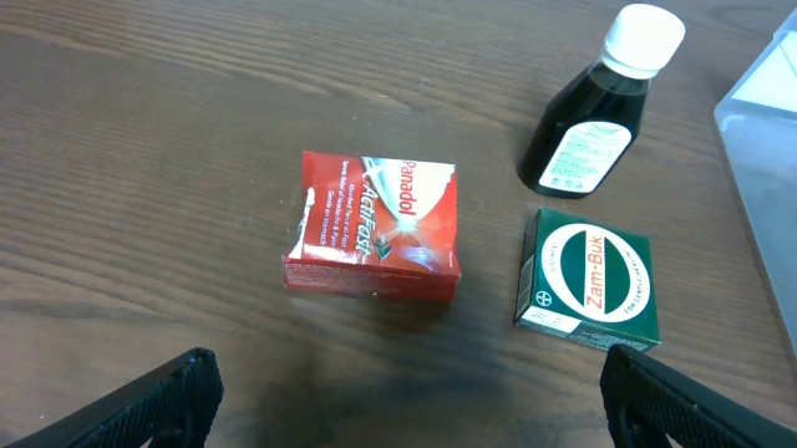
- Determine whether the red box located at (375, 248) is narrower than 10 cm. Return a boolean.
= true
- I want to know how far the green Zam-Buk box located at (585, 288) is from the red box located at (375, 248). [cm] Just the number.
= 10.5
